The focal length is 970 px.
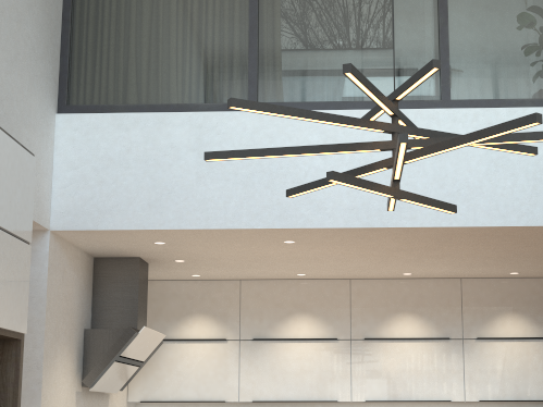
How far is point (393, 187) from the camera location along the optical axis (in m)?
2.83

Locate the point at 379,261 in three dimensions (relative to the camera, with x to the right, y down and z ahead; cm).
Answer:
(75, 40, 666)

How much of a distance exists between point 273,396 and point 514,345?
6.17 ft

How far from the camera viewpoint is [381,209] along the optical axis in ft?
18.0

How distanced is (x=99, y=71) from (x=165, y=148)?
65cm

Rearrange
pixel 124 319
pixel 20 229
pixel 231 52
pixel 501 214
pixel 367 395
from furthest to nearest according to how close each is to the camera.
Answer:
1. pixel 367 395
2. pixel 124 319
3. pixel 231 52
4. pixel 501 214
5. pixel 20 229

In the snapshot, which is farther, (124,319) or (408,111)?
(124,319)

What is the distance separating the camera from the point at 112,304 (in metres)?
6.47

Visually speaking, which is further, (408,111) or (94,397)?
(94,397)

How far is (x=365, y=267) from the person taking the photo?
691 cm

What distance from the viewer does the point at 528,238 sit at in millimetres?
5771

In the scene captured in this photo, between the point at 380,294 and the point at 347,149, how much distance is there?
15.3 ft

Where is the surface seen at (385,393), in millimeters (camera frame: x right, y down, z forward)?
(871, 1447, 7284)

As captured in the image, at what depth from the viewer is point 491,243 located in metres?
5.93

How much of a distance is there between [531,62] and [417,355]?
2.64 m

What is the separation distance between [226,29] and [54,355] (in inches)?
85.7

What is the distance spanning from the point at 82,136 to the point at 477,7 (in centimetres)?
246

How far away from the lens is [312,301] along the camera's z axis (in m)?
7.48

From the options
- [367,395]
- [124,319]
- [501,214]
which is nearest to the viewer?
[501,214]

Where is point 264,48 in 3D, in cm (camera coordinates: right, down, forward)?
(-4, -92, 579)

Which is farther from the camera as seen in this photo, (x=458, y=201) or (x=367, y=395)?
(x=367, y=395)

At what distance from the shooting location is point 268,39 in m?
5.81

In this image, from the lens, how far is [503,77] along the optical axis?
5635 mm
